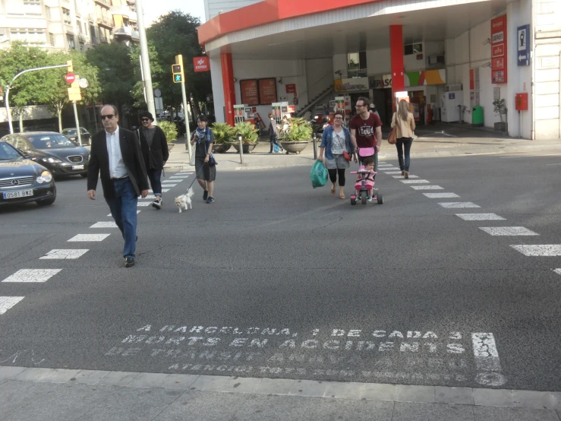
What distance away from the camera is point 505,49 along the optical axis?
76.4 feet

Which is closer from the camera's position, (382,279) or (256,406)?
(256,406)

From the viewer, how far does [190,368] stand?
4719 millimetres

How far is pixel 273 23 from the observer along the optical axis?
2542 cm

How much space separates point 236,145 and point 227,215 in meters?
14.1

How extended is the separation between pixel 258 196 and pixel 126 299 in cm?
677

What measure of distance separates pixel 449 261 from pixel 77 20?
69.4m

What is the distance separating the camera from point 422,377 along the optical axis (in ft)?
14.0

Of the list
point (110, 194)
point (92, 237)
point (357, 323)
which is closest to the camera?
point (357, 323)

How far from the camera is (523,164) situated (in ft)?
50.3

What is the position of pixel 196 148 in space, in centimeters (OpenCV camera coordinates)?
(-165, -122, 1248)

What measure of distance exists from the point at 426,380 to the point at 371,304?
159 cm

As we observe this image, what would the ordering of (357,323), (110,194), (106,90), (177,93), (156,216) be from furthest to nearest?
1. (106,90)
2. (177,93)
3. (156,216)
4. (110,194)
5. (357,323)

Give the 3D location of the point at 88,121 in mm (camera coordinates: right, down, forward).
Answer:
(-20620, -9576, 67812)

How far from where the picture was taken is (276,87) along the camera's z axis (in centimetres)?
4031

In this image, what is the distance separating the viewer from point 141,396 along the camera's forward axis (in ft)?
13.9

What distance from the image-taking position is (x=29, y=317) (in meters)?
6.14

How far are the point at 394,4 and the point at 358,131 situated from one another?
13167 millimetres

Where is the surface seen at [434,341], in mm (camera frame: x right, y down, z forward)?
(1184, 1006, 4852)

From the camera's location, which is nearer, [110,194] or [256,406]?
[256,406]

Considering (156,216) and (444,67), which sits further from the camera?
(444,67)

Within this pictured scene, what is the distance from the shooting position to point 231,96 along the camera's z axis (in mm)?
32281

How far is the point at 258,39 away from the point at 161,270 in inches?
868
